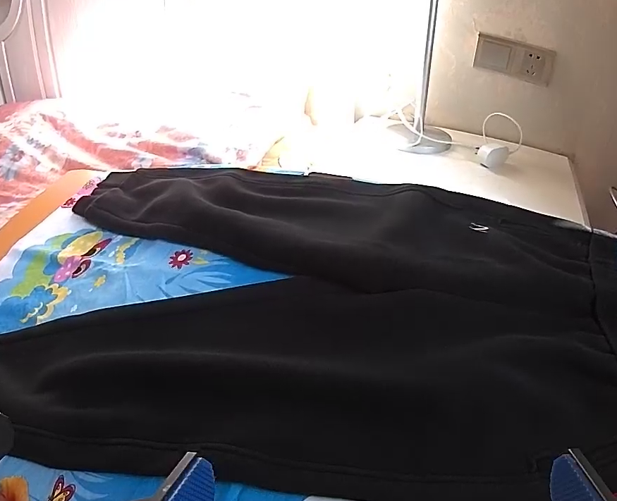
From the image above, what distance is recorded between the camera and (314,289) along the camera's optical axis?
46.1cm

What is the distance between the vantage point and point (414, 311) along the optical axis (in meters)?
0.415

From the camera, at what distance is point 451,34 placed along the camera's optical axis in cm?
83.7

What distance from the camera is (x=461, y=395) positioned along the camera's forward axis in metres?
0.332

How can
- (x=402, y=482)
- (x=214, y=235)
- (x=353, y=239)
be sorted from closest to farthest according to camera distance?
(x=402, y=482) < (x=353, y=239) < (x=214, y=235)

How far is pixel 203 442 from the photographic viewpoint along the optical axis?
0.325 m

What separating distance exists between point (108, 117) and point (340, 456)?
1.068m

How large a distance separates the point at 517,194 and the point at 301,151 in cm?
42.3

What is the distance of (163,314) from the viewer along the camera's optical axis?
0.455 m

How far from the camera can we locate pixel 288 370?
1.189 ft

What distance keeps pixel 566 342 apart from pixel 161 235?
20.56 inches

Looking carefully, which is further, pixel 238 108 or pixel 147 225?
pixel 238 108

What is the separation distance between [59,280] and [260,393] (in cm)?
39.5

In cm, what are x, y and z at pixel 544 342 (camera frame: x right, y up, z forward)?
(22.5, -8.2, 36.5)

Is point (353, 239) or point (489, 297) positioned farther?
point (353, 239)

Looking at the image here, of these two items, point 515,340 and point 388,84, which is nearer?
point 515,340

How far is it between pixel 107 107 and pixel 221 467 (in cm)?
110.3

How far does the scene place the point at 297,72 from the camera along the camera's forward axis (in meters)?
0.988

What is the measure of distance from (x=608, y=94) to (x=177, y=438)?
3.301 feet

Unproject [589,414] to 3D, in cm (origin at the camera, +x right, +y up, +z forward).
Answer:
(24.9, -13.9, 30.8)

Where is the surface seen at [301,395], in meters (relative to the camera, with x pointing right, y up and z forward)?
(-0.008, -0.120, 0.349)

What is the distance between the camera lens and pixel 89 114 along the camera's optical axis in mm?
1070

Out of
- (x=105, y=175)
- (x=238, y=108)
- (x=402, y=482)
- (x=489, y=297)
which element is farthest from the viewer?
(x=238, y=108)
